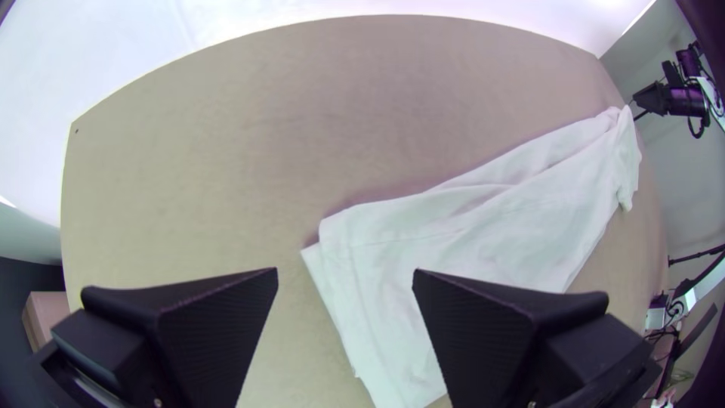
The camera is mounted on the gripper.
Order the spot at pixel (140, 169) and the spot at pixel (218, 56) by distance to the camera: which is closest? Pretty sure it's the spot at pixel (140, 169).
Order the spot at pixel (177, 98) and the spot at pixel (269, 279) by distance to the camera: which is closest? Pretty sure it's the spot at pixel (269, 279).
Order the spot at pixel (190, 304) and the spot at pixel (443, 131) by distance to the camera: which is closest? Pretty sure it's the spot at pixel (190, 304).
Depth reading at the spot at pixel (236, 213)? Looks like 0.199 m.
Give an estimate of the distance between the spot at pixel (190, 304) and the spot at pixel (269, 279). 0.049 m or so.
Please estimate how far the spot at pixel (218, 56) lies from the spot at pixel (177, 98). That's roughly 0.068 m.
